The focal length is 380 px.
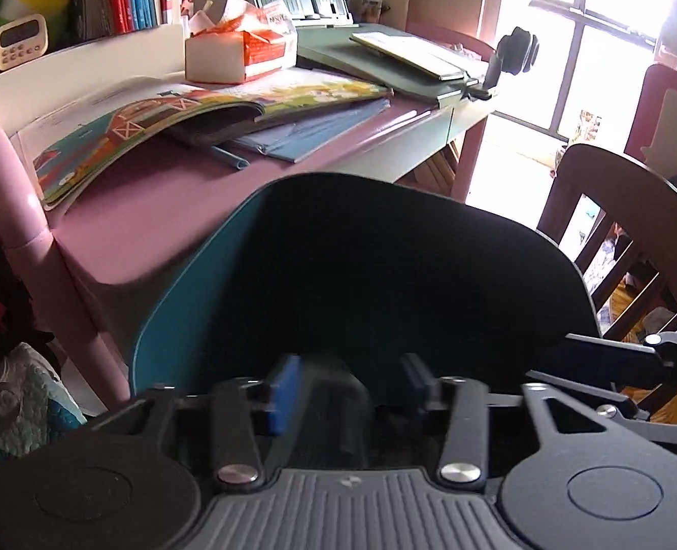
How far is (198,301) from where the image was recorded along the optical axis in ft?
0.643

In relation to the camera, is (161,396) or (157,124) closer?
(161,396)

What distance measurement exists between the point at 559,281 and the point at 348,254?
0.162m

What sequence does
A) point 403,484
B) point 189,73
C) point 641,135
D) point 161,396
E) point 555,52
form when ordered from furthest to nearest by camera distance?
point 555,52 > point 641,135 > point 189,73 > point 161,396 > point 403,484

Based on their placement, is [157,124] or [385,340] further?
[385,340]

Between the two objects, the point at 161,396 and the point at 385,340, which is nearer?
the point at 161,396

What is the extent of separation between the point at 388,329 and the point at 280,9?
1.385 ft

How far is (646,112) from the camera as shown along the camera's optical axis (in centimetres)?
70.0

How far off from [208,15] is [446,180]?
94.9 centimetres

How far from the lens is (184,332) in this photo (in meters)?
0.185

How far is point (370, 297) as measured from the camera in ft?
1.057

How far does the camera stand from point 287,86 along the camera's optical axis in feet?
1.234

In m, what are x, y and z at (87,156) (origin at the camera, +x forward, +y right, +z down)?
(0.221, -0.182, -0.085)

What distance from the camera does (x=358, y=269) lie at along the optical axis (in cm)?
30.9

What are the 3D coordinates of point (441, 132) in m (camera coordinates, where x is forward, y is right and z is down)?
(0.543, 0.158, -0.220)

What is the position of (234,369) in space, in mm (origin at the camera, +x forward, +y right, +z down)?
(261, -75, 68)

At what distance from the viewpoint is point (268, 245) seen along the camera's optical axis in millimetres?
264

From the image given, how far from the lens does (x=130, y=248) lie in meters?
0.198

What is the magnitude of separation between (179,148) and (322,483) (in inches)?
11.69

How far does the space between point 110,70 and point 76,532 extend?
55.3cm

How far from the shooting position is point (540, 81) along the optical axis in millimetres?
2160

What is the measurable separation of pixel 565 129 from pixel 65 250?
2904mm

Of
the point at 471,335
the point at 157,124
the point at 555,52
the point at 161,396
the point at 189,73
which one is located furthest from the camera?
the point at 555,52
